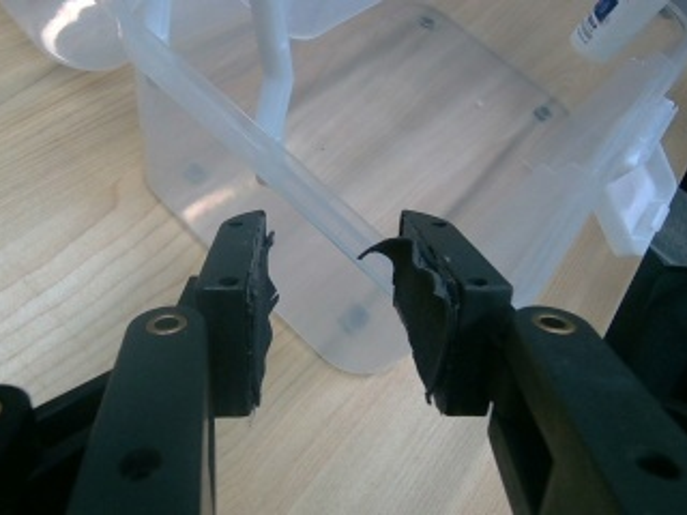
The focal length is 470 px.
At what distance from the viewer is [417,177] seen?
306 millimetres

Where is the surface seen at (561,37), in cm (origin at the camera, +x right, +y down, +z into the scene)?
(20.1, -20.5, 45.0)

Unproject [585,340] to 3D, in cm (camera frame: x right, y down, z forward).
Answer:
(3.6, 1.2, 7.4)

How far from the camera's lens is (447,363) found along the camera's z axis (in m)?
0.086

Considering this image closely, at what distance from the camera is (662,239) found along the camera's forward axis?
4.733 ft

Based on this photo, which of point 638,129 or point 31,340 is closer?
point 31,340

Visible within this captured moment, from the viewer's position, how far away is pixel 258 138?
149 millimetres

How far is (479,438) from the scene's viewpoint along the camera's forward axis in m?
0.239

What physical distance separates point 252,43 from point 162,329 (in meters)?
0.291

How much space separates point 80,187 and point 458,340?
21.9 centimetres

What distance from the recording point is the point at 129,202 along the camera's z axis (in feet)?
0.766

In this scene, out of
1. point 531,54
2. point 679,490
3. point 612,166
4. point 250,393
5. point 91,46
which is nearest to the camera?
point 679,490

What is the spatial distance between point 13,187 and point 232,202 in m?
0.118

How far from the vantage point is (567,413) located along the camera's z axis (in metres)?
0.059

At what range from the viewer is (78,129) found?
24.3cm

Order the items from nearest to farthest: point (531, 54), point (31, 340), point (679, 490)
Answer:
point (679, 490)
point (31, 340)
point (531, 54)

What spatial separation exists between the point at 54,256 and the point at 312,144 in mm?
159

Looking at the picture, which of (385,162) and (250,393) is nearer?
(250,393)

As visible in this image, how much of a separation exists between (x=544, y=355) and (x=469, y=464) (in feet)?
0.609

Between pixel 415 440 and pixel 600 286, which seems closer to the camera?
pixel 415 440

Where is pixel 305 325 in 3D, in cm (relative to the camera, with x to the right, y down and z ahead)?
(-2.0, 3.4, 23.4)

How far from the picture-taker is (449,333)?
8.4 cm

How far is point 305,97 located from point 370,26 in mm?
105
